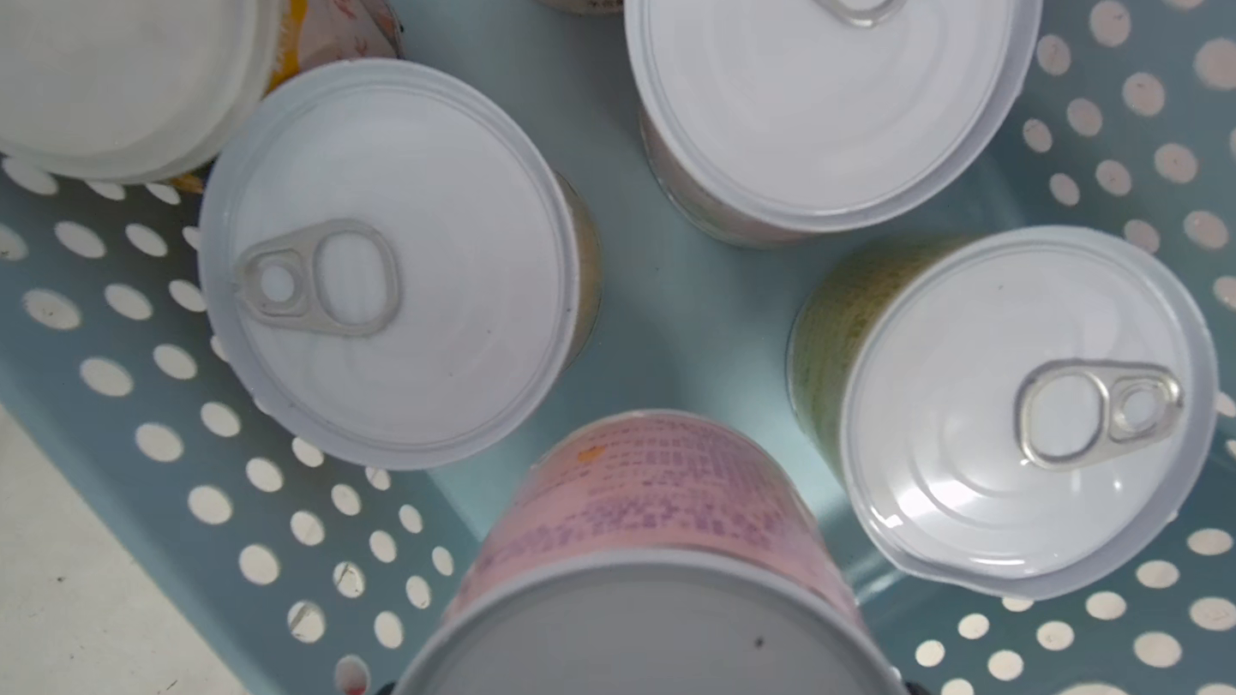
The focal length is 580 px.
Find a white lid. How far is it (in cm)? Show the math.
Position in the image: (379, 146)
Opposite edges: (271, 414), (509, 117)
Span in pixels = √((509 - 271)² + (414 - 117)²) = 381 px
Real span ≈ 7.5 cm
Distance = focal length × real span / span in pixels = 580 × 7.5 / 381 = 11.4 cm
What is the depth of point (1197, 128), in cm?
11.0
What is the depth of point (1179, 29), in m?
0.10
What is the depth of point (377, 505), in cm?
15.9
